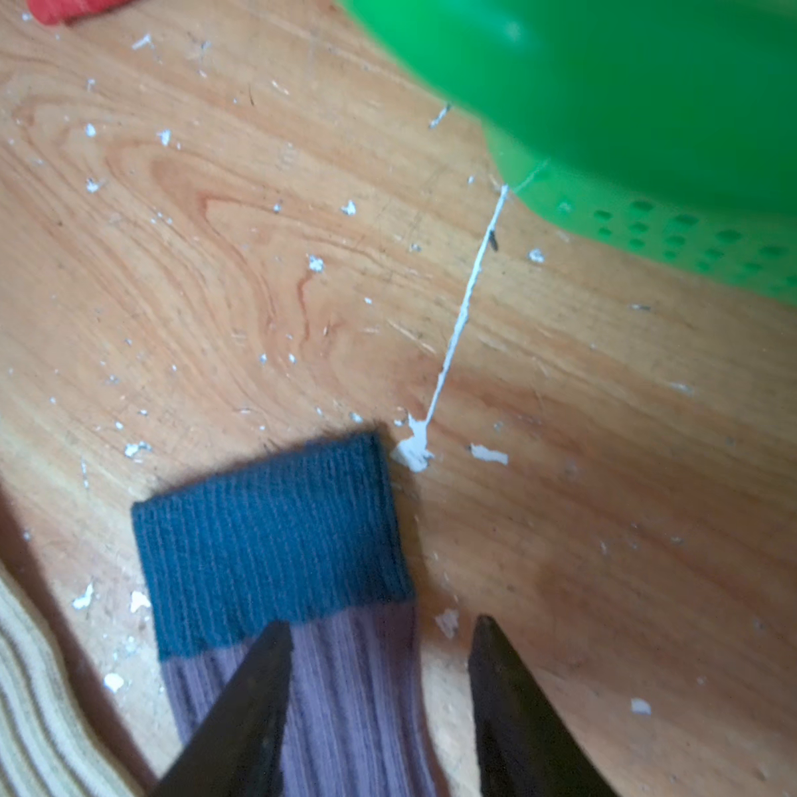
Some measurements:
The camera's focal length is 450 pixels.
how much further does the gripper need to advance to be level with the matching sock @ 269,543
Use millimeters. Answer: 29 millimeters
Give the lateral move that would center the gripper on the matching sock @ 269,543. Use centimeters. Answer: 3.1 centimeters left
